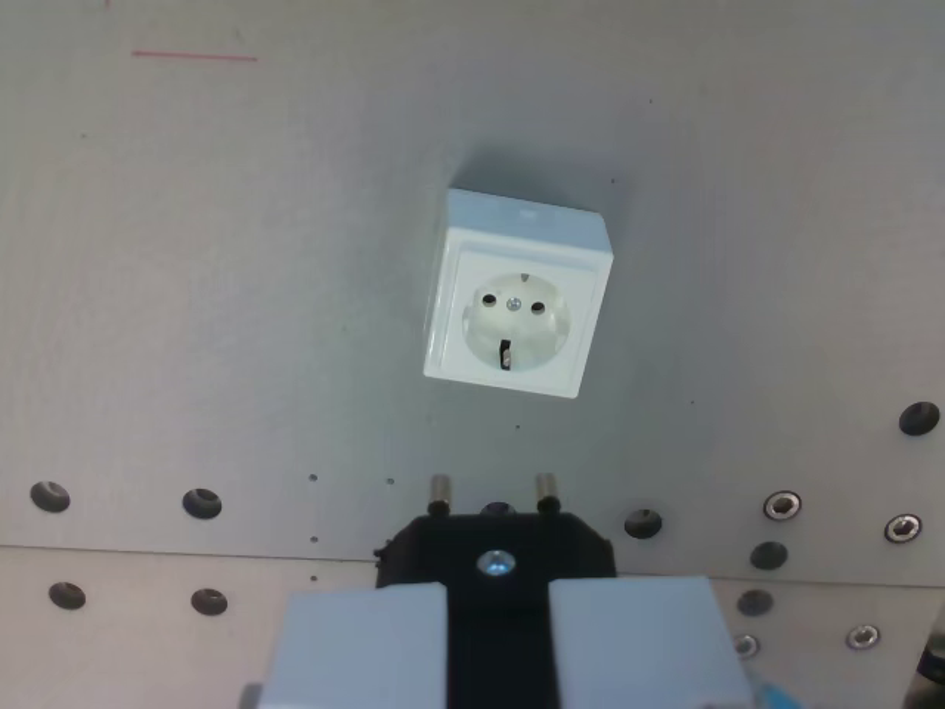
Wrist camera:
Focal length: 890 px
the white socket located at <526, 265> real width (centimeters): 6
measured depth of the white socket located at <526, 265> (centimeters): 32
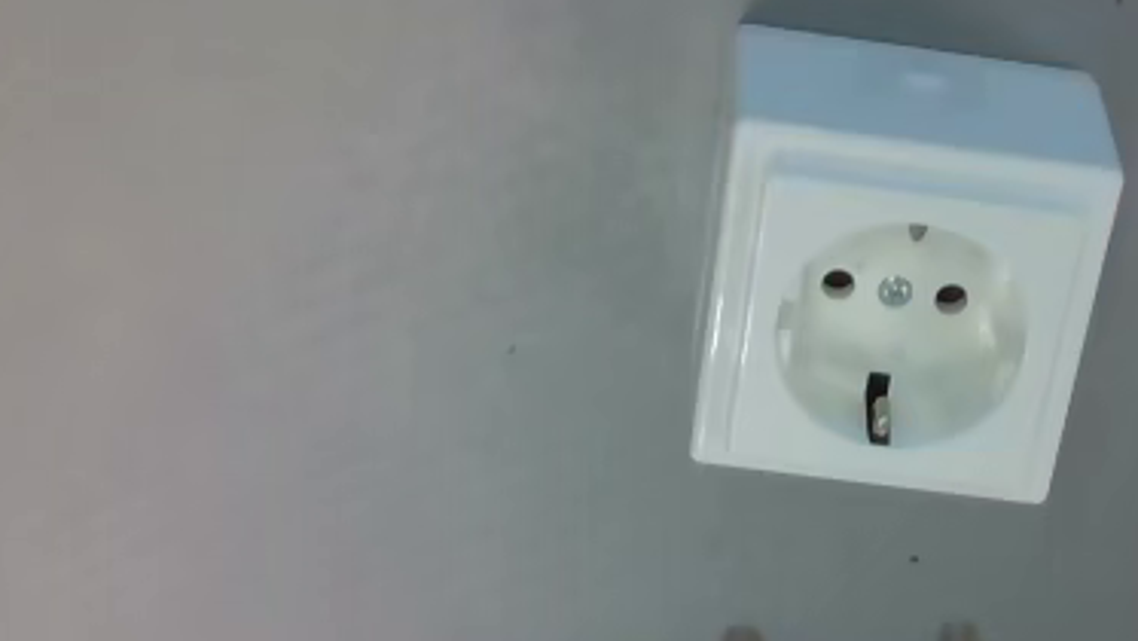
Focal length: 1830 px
measured depth of the white socket located at <919, 196> (centimeters): 28
